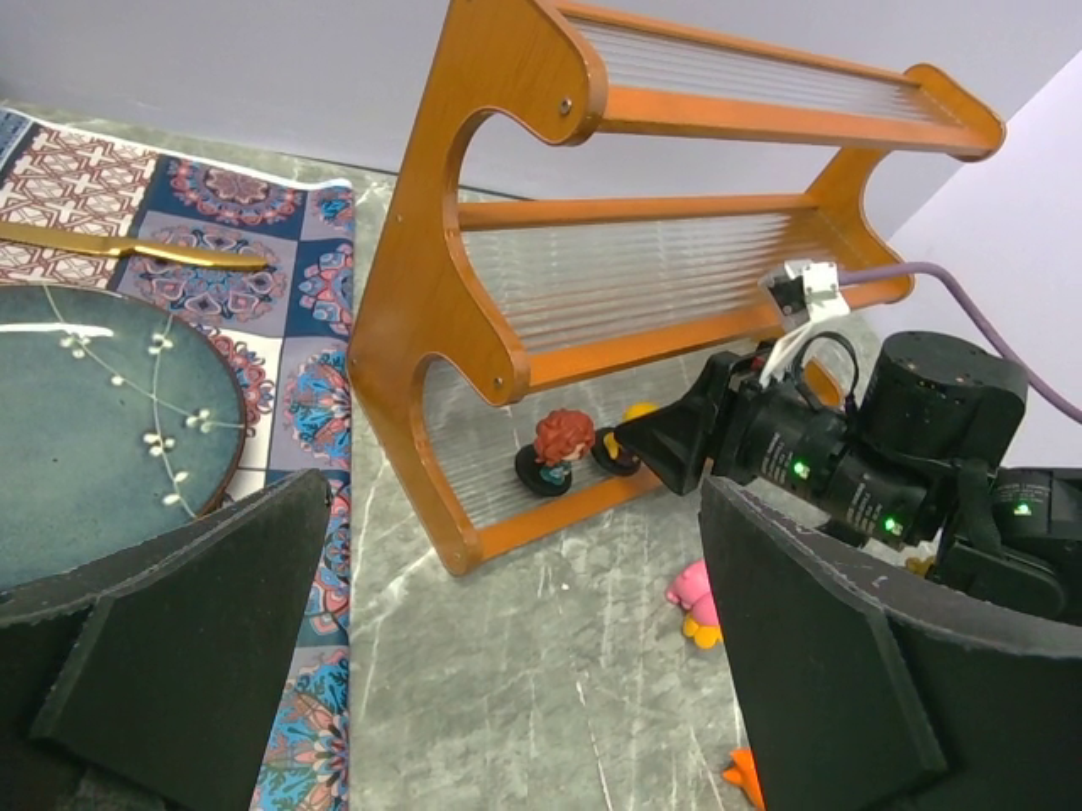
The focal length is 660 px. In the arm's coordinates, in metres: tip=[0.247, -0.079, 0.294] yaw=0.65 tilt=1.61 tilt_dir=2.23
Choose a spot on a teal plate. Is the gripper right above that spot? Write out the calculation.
Teal plate: pixel (122, 406)
Spot straight below the gripper: (315, 769)
Error right in the image ≈ -0.164 m
Error up in the image ≈ 0.186 m
Image right, in the arm's axes = (cos(yaw), sin(yaw)) = (cos(0.65), sin(0.65)) = (0.796, 0.605)
Image up, in the arm's axes = (-sin(yaw), cos(yaw)) = (-0.605, 0.796)
Move = error right × image right + error up × image up = -0.164 × (0.796, 0.605) + 0.186 × (-0.605, 0.796) = (-0.243, 0.049) m
New position = tip + move = (0.247, -0.079) + (-0.243, 0.049) = (0.004, -0.030) m
Distance to move = √((-0.243)² + 0.049²) = 0.248 m
Lined up (within 0.02 m)? 0.248 ≥ 0.02, so no
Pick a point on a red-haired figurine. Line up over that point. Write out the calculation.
Red-haired figurine: pixel (565, 431)
Spot straight below the gripper: (315, 769)
Error right in the image ≈ 0.113 m
Error up in the image ≈ 0.211 m
Image right, in the arm's axes = (cos(yaw), sin(yaw)) = (cos(0.65), sin(0.65)) = (0.796, 0.605)
Image up, in the arm's axes = (-sin(yaw), cos(yaw)) = (-0.605, 0.796)
Move = error right × image right + error up × image up = 0.113 × (0.796, 0.605) + 0.211 × (-0.605, 0.796) = (-0.038, 0.236) m
New position = tip + move = (0.247, -0.079) + (-0.038, 0.236) = (0.209, 0.157) m
Distance to move = √((-0.038)² + 0.236²) = 0.239 m
Lined up already (within 0.02 m)? 0.239 ≥ 0.02, so no
